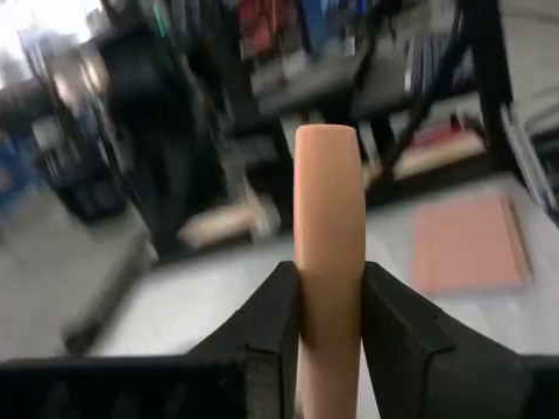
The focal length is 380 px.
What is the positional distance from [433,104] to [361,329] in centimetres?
59.6

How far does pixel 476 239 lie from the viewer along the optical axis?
1.841 feet

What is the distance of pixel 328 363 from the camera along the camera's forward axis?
93 millimetres

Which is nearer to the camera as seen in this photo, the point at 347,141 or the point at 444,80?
the point at 347,141

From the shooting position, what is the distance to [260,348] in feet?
0.20

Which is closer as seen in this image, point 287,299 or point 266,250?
point 287,299

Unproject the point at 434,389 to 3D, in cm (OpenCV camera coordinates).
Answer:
(2.5, 2.9, 6.0)

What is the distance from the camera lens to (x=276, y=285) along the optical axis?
8.8cm

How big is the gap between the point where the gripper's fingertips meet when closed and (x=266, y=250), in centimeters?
66.7

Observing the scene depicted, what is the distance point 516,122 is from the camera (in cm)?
58.2

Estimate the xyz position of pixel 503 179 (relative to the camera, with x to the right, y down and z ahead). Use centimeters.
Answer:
(40.0, -5.3, 65.5)

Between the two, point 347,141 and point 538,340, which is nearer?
point 347,141

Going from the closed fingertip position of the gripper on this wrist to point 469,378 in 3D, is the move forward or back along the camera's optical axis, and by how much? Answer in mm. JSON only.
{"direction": "back", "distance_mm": 58}

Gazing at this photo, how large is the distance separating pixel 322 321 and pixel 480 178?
27.72 inches

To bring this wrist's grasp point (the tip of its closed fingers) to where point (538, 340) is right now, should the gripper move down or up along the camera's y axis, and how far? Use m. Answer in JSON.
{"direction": "down", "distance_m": 0.121}

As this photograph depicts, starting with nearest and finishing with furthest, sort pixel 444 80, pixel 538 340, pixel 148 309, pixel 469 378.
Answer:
pixel 469 378
pixel 538 340
pixel 444 80
pixel 148 309

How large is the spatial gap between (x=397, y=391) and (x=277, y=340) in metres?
0.03

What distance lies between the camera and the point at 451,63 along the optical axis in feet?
1.89

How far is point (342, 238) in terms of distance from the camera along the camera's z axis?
0.09 m

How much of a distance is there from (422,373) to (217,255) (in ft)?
2.64

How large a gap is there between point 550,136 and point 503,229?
251 mm

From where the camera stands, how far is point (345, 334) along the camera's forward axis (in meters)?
0.09

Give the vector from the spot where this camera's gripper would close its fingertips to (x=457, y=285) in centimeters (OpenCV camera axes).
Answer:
(22.8, 8.4, 39.3)

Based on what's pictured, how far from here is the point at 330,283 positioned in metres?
0.09

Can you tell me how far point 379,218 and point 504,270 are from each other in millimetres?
261

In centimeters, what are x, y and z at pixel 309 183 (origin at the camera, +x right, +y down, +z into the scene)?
(0.8, -0.7, 9.7)

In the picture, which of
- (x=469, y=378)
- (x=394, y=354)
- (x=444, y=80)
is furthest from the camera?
(x=444, y=80)
